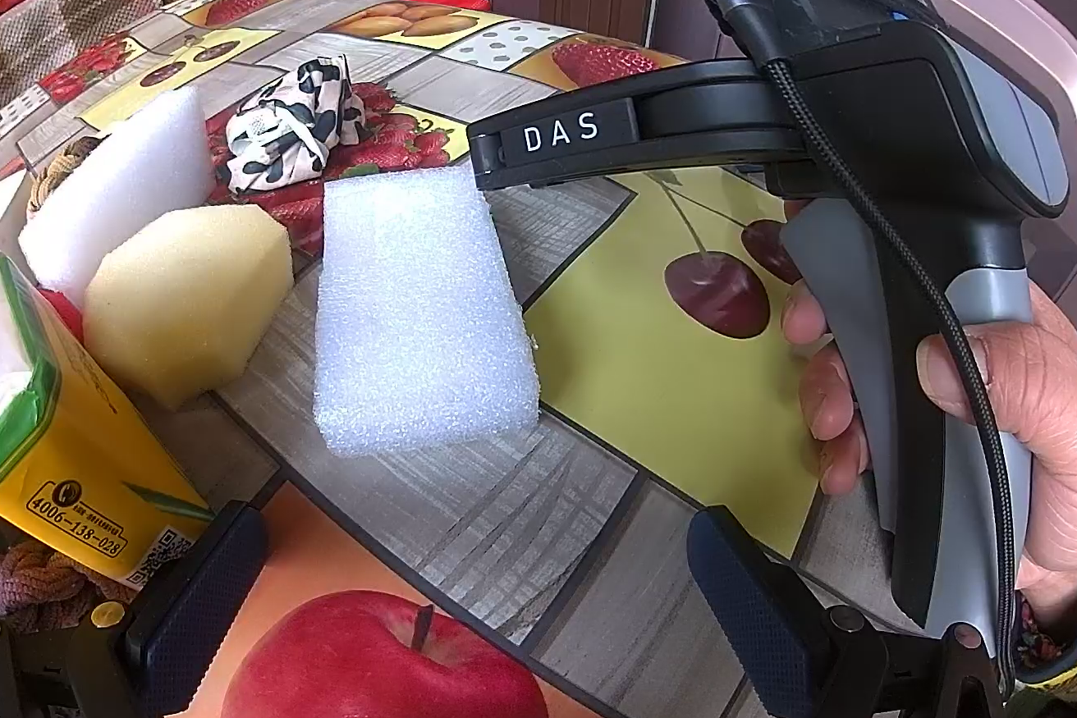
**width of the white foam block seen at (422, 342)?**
around 5.0 centimetres

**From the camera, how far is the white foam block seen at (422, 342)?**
around 11.9 centimetres

